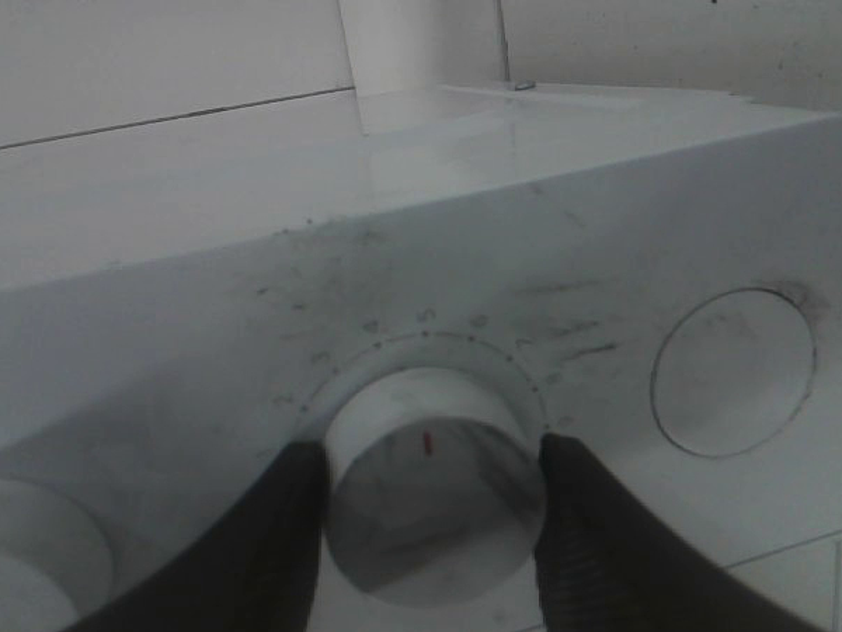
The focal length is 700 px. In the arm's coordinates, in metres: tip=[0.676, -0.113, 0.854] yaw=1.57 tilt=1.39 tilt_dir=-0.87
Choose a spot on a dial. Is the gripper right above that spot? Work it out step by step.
Dial: pixel (425, 443)
Where the gripper would land: (425, 491)
Offset right in the picture ≈ -0.004 m
Offset up in the picture ≈ 0.015 m
Picture right, in the arm's axes = (cos(yaw), sin(yaw)) = (cos(1.57), sin(1.57)) = (0.001, 1.000)
Picture up, in the arm's axes = (-sin(yaw), cos(yaw)) = (-1.000, 0.001)
Move = offset right × picture right + offset up × picture up = -0.004 × (0.001, 1.000) + 0.015 × (-1.000, 0.001) = (-0.015, -0.004) m
Target = tip + move = (0.676, -0.113) + (-0.015, -0.004) = (0.661, -0.117) m
Length of the move = √((-0.015)² + (-0.004)²) = 0.016 m
Lined up (within 0.02 m)? 0.016 < 0.02, so yes
